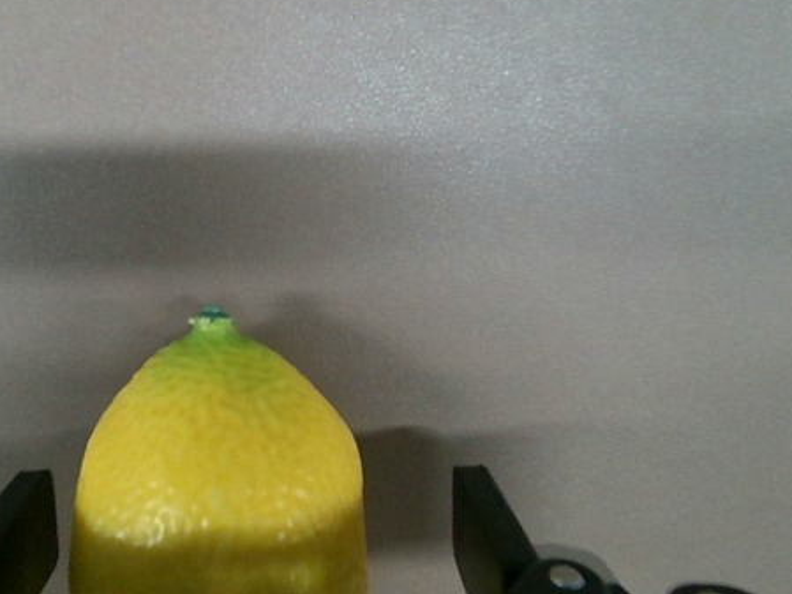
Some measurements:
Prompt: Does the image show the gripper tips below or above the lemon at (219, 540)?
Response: Above.

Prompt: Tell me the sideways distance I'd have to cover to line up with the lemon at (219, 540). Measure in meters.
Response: 0.003m to the left.

